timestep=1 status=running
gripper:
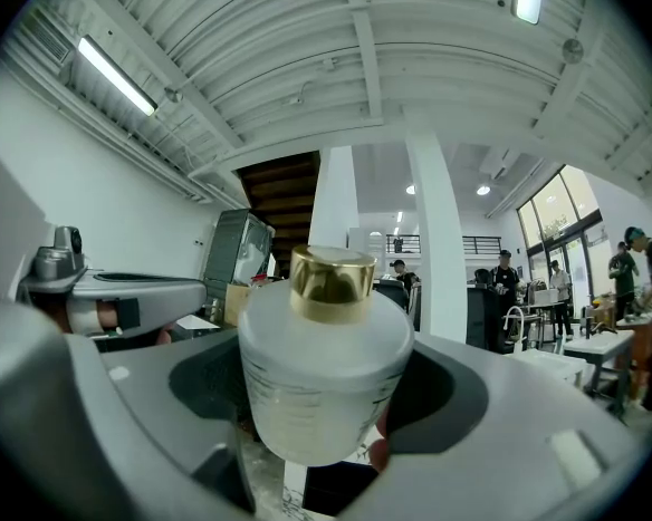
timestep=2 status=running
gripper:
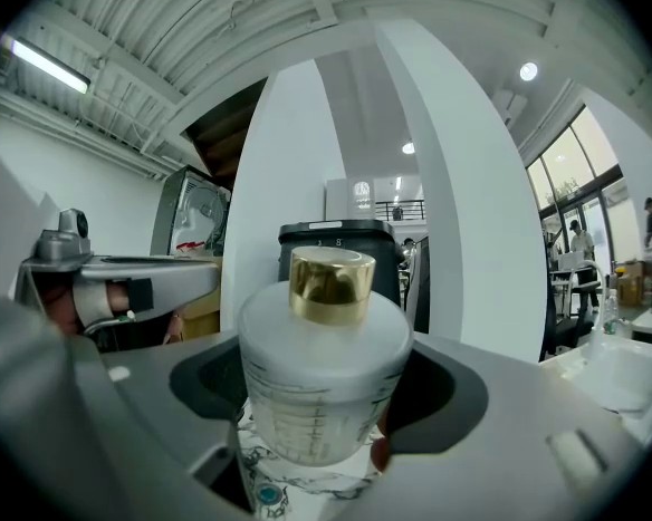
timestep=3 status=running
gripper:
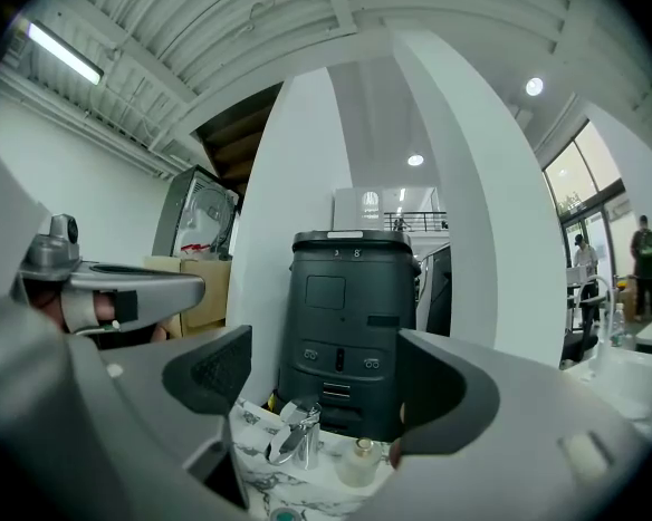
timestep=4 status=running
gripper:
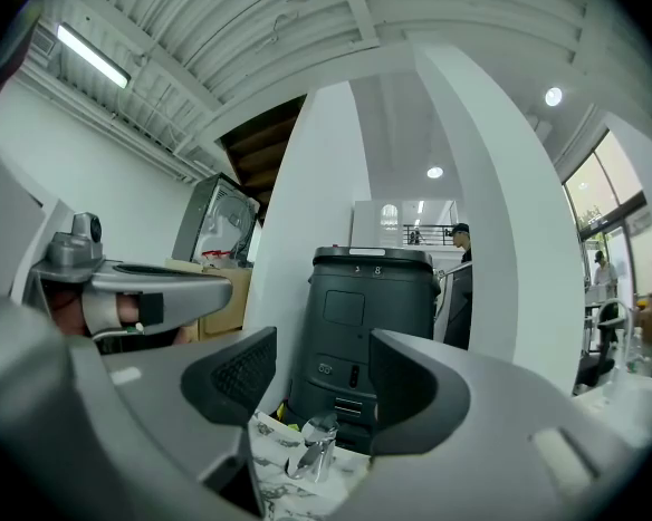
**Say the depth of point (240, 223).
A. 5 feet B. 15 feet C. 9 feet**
A

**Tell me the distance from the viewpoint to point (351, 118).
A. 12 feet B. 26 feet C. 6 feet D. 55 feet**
C

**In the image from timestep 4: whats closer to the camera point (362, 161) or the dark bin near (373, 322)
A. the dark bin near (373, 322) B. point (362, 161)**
A

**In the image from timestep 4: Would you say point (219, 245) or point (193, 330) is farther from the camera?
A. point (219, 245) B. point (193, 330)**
A

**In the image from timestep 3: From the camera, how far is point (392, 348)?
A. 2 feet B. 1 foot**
A

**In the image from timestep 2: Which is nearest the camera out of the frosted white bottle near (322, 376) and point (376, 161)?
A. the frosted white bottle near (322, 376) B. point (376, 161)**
A

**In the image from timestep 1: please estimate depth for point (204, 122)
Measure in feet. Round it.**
4 feet

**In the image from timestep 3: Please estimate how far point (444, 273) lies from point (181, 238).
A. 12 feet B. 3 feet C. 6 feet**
C

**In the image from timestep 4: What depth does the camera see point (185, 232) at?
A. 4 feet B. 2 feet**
A

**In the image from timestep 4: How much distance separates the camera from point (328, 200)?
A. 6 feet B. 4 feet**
B

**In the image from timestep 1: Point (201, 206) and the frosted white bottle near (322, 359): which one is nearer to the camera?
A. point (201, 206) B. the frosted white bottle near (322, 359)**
B

